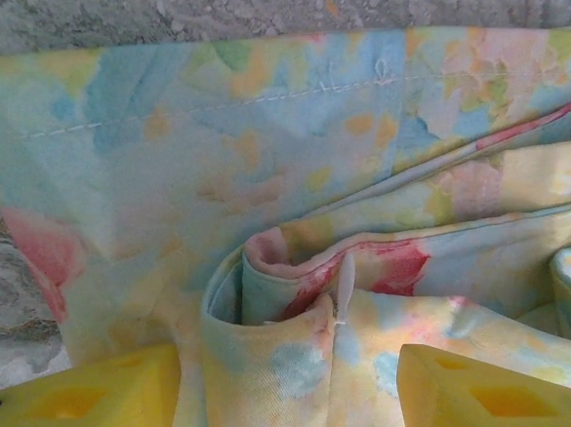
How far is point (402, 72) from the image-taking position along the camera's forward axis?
0.320 ft

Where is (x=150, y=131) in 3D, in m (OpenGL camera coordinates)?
(-0.027, 0.017, -0.077)

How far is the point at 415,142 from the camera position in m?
0.11

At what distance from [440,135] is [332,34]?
0.05m

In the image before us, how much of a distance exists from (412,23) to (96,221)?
0.09 meters

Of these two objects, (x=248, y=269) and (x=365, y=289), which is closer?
(x=248, y=269)

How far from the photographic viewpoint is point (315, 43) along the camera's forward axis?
8.6 cm

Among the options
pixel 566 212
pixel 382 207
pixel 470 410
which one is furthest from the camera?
pixel 566 212

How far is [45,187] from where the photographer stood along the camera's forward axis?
71mm

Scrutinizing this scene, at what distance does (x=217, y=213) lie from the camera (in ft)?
0.29

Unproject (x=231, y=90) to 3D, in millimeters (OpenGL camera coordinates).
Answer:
(-11, 26, -81)

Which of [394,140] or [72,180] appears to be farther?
[394,140]

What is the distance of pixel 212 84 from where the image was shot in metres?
0.08

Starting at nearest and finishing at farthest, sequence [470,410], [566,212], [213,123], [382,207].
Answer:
[470,410], [213,123], [382,207], [566,212]

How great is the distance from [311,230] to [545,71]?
87mm

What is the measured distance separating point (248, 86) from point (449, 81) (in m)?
0.06

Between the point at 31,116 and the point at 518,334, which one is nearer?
the point at 31,116

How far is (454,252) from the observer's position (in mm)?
116

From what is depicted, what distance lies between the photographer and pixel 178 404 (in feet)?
0.31

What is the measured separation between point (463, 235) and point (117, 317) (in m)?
0.10

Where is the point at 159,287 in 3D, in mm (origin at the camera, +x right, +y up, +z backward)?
(-29, -17, -87)

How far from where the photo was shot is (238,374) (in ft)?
0.26
